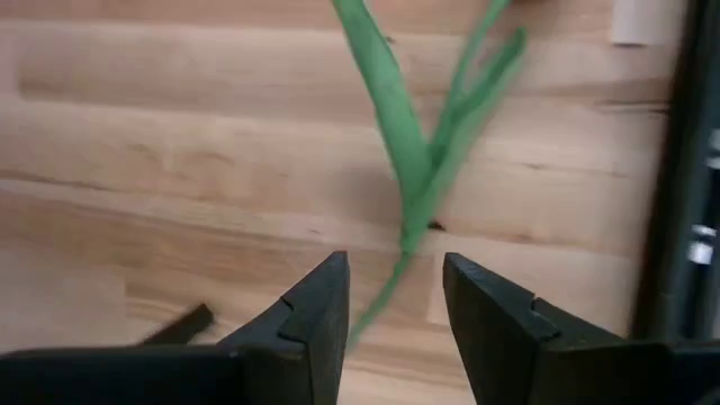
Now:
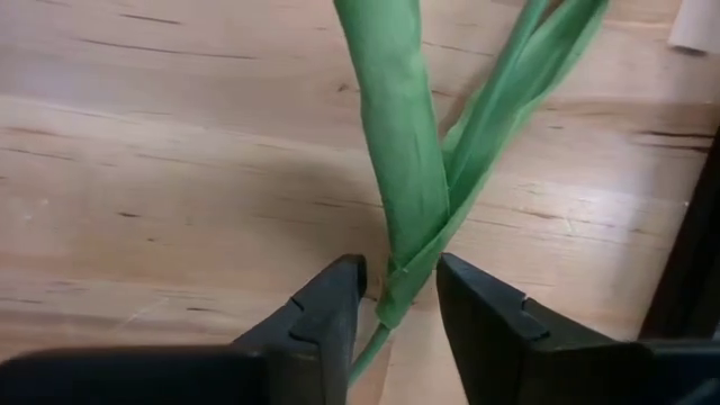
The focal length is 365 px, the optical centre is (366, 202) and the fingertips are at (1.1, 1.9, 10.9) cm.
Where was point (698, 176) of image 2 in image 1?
[658, 131]
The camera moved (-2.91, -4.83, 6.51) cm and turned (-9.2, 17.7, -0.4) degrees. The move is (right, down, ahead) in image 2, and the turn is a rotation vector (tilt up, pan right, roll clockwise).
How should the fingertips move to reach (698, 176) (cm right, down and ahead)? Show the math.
Match in image 1: (658, 131)
Lens distortion: small
Corrected for the turn = (658, 131) rotated by (9.2, -17.7, 0.4) degrees = (514, 86)
Shift in x = 514 − 698 = -184 px
Pixels from centre = 514 − 366 = 148 px
Depth = (focal length × move right − pixels from centre × move ahead) / shift = (365 × (-2.91) − 148 × 6.51) / (-184) = (-1062.15 − 963.48) / (-184) = -2025.63 / (-184) = 11.0 cm
Right of the camera = (x − centre x) × depth / focal length = (698 − 366) × 11.0 / 365 = 10.0 cm
Down from the camera = (y − centre y) × depth / focal length = (176 − 202) × 11.0 / 365 = -0.8 cm
Offset = (right, down, depth) − fingertips = (10.0, -0.8, 11.0) − (1.1, 1.9, 10.9) = (8.9, -2.7, 0.1) cm
Would the fingertips close on that exact spot? no
